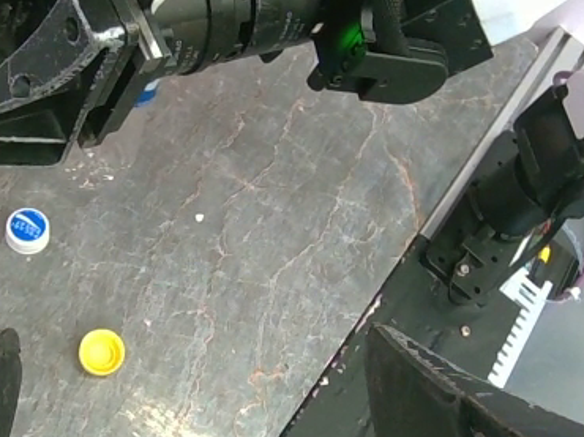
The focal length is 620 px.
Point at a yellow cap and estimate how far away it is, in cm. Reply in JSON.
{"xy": [100, 351], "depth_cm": 42.4}
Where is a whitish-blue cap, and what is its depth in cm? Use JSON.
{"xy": [26, 229], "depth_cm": 43.3}
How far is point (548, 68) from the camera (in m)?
0.69
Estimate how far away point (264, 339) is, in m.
0.47
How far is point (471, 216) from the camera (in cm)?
55.4
